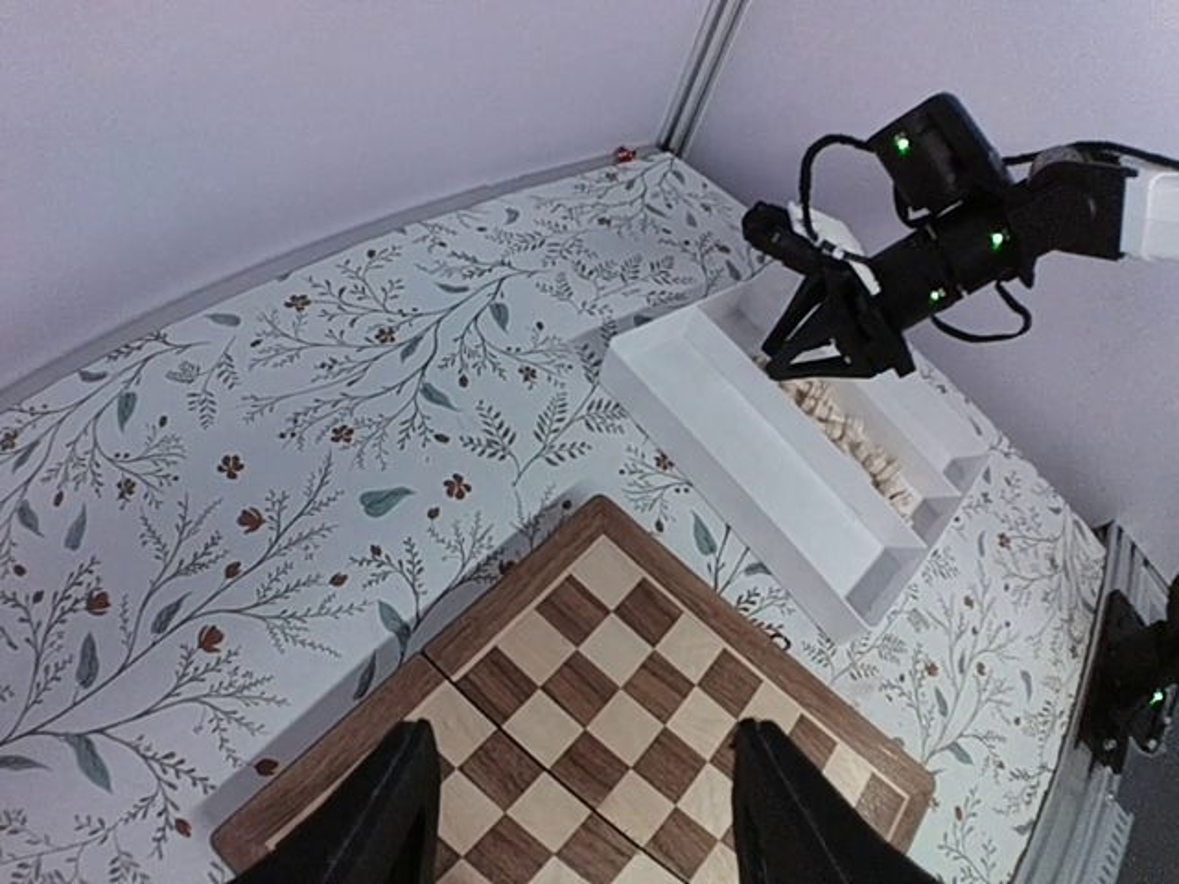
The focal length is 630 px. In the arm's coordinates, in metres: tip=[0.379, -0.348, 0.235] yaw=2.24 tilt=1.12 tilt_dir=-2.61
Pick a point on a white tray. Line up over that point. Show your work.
White tray: at (793, 496)
Spot straight below the gripper: (466, 809)
Gap right in the picture: about 0.217 m
Gap up in the picture: about 0.217 m
Picture right, in the arm's axes = (cos(yaw), sin(yaw)) = (cos(2.24), sin(2.24)) = (-0.620, 0.784)
Picture up, in the arm's axes = (-sin(yaw), cos(yaw)) = (-0.784, -0.620)
Move = gap right * picture right + gap up * picture up = 0.217 * (-0.620, 0.784) + 0.217 * (-0.784, -0.620) = (-0.305, 0.036) m
Target = tip + move = (0.379, -0.348) + (-0.305, 0.036) = (0.074, -0.312) m
Length of the move = sqrt((-0.305)^2 + 0.036^2) = 0.307 m
Already lined up (within 0.02 m)? 0.307 >= 0.02, so no
